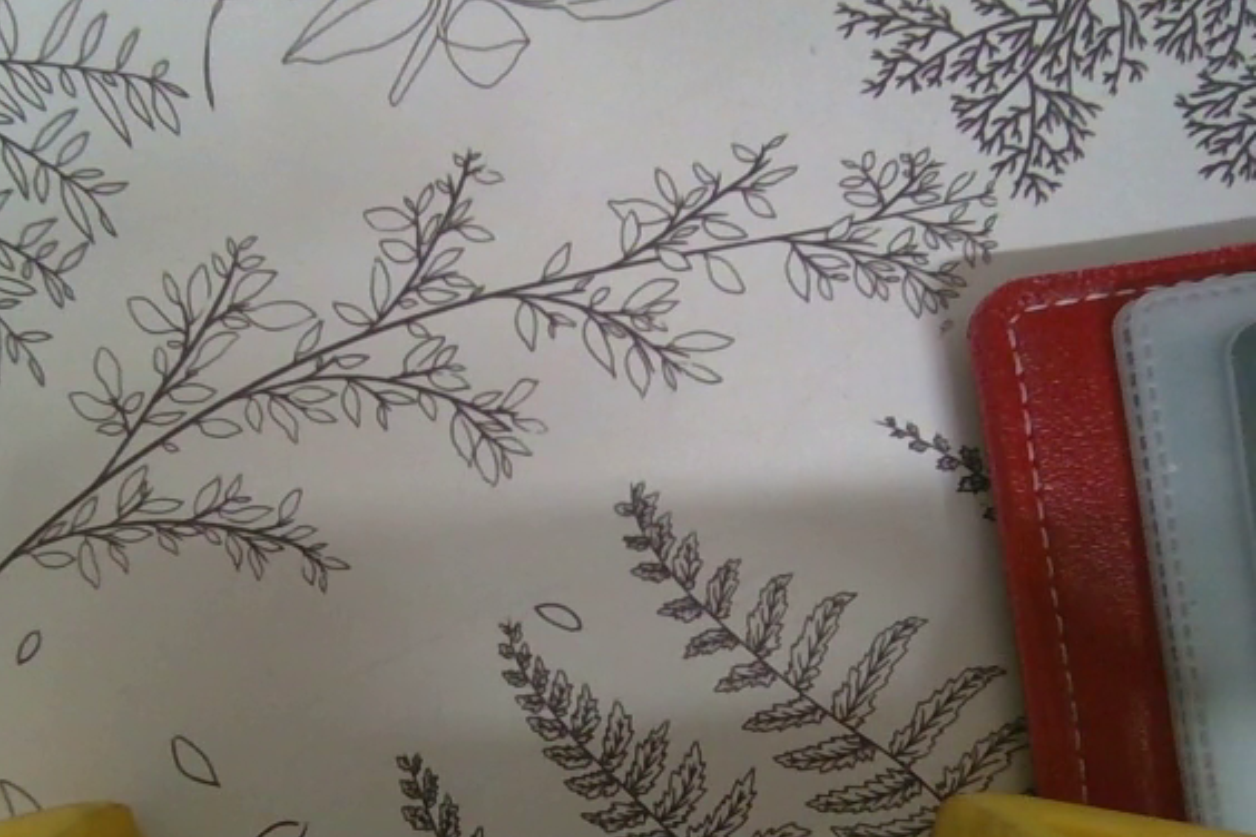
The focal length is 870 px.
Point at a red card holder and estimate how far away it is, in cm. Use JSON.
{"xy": [1041, 332], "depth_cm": 8.4}
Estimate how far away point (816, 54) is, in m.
0.09
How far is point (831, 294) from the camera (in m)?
0.09
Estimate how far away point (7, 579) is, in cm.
9.5
